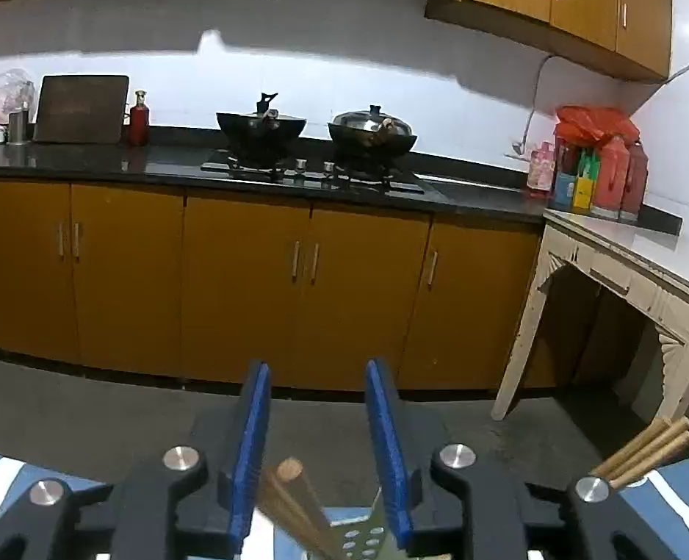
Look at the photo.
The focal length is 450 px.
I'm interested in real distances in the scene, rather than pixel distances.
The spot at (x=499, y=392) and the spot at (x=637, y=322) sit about 77 cm from each other.
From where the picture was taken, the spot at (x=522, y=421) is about 160 cm away.
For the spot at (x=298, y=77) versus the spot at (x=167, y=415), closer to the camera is the spot at (x=167, y=415).
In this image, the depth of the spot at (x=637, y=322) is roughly 170 cm.
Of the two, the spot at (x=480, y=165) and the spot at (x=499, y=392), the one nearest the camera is the spot at (x=499, y=392).
